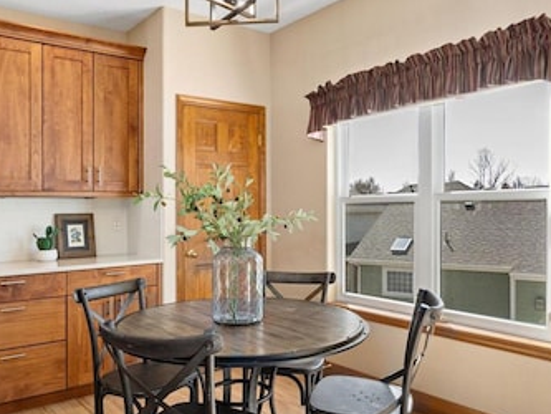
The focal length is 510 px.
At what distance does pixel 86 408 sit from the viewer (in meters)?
3.28

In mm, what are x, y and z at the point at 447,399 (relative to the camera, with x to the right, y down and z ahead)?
(1027, 1162, 3048)

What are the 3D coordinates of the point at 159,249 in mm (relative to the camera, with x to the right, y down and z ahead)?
(-887, 327, 3848)

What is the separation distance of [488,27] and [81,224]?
3171 mm

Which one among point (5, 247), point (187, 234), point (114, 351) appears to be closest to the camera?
point (114, 351)

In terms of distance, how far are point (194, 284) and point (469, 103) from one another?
7.68 feet

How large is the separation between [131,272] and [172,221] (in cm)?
50

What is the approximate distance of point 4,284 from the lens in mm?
3167

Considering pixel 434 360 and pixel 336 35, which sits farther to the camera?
pixel 336 35

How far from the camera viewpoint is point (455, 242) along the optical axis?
10.5 feet

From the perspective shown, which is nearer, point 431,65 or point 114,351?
point 114,351

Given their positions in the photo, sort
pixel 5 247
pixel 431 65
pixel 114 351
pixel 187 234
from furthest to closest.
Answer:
pixel 5 247
pixel 431 65
pixel 187 234
pixel 114 351

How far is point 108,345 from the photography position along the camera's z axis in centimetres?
177

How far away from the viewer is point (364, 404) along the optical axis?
6.98 feet

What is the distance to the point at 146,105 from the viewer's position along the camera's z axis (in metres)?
4.13

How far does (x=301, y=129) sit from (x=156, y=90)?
118 centimetres

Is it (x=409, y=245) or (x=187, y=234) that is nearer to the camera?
(x=187, y=234)

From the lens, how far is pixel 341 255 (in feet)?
13.0

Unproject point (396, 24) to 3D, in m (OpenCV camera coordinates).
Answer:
(0.78, -1.18, 3.43)

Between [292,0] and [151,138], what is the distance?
148 cm

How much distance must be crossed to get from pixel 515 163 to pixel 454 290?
0.84 meters

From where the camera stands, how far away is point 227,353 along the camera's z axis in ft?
5.81

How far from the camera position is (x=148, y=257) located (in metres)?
3.93
